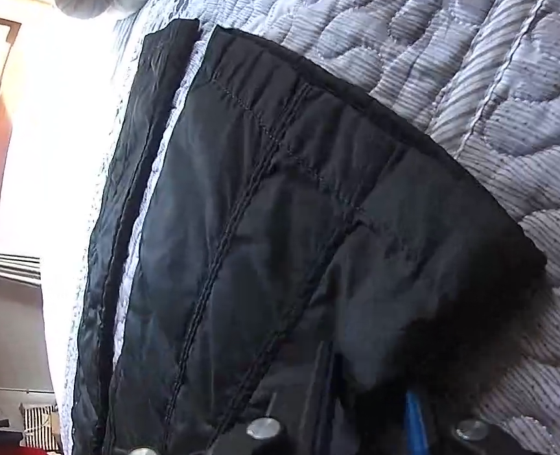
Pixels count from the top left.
* **the point at 237,280 depth (from camera):** 16.0 cm
* **farther from viewpoint the point at 398,203 vs the point at 26,280:** The point at 26,280
* **additional distance the point at 275,196 beyond the point at 522,156:** 5.3 cm
* **range to the point at 392,378:** 10.0 cm
* **line length the point at 522,156 to the point at 26,280:** 250.2 cm
